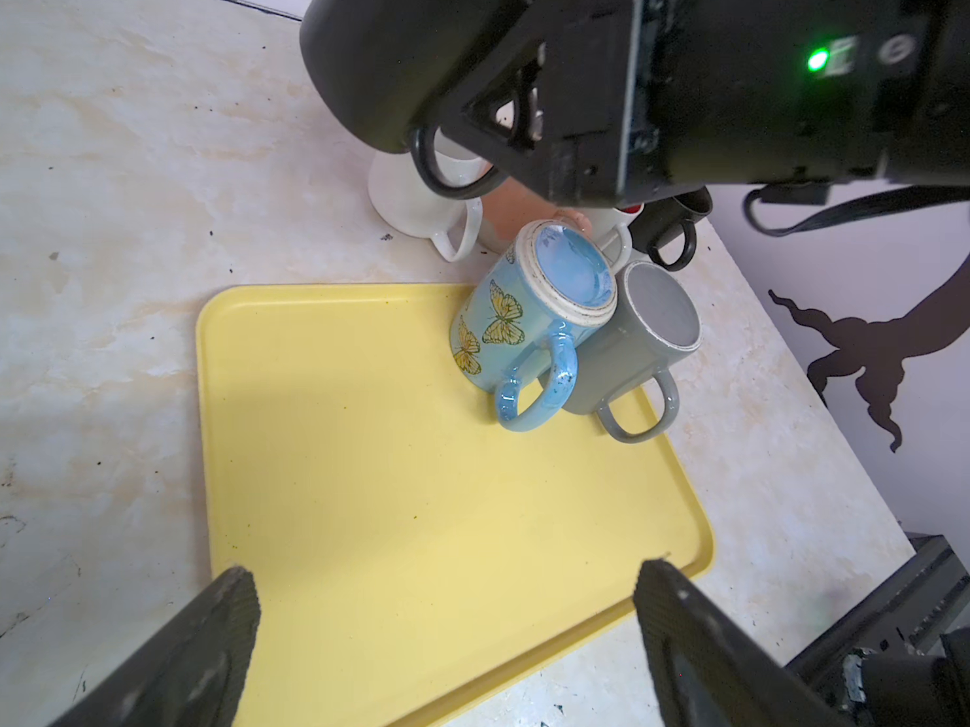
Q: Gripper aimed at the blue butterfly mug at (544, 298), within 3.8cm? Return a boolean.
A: false
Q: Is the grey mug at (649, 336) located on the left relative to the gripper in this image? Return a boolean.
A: false
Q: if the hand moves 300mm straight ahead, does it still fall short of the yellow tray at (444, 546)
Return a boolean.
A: false
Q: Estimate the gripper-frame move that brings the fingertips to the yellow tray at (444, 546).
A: 2mm right, 157mm down, 144mm forward
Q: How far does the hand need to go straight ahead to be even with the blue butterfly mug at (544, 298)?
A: 201mm
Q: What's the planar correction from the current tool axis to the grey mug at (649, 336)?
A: 146mm right, 45mm down
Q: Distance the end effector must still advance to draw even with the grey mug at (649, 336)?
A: 214mm
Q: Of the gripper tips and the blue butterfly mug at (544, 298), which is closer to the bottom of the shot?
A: the gripper tips
